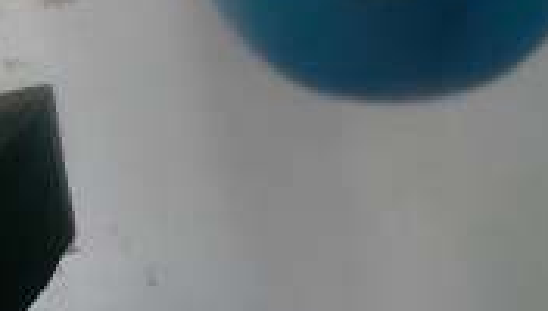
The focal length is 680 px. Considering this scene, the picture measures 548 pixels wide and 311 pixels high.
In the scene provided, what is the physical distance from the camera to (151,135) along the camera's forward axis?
30.9cm

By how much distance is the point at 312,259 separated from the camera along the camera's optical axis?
1.047 ft

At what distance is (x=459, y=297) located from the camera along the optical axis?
31.6cm

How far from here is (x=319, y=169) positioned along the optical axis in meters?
0.304

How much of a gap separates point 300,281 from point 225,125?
0.269 ft

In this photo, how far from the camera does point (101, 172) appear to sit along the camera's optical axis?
1.047 feet

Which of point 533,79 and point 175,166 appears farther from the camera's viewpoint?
point 175,166

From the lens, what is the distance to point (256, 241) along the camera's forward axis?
32.0 cm

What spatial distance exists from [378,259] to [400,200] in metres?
0.031

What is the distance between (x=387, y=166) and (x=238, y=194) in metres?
0.069

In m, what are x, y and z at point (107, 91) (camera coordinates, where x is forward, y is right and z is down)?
(0.306, -0.073, -0.029)

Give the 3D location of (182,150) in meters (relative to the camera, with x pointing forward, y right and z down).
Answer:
(0.310, -0.041, -0.003)

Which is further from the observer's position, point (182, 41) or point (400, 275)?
point (400, 275)

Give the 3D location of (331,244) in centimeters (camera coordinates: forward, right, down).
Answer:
(31.5, 2.7, 4.0)

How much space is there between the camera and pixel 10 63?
1.008 ft

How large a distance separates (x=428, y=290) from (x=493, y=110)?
0.298ft

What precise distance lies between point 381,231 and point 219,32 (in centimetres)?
11.5

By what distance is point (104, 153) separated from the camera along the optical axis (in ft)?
1.036

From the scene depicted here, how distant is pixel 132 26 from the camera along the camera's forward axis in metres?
0.294

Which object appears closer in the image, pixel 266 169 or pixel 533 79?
pixel 533 79

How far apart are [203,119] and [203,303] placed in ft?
0.300
